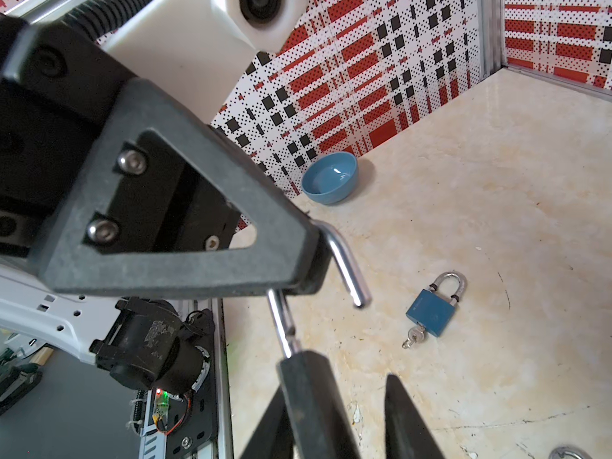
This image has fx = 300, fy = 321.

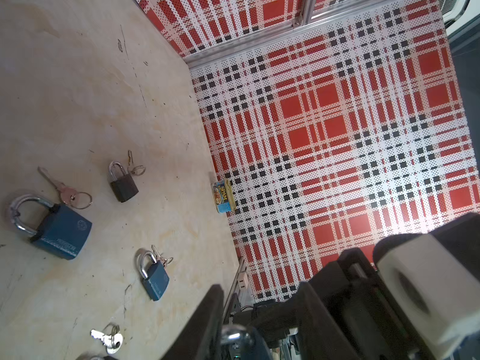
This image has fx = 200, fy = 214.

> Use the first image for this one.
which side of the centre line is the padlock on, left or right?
right
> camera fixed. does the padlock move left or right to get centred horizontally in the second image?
right
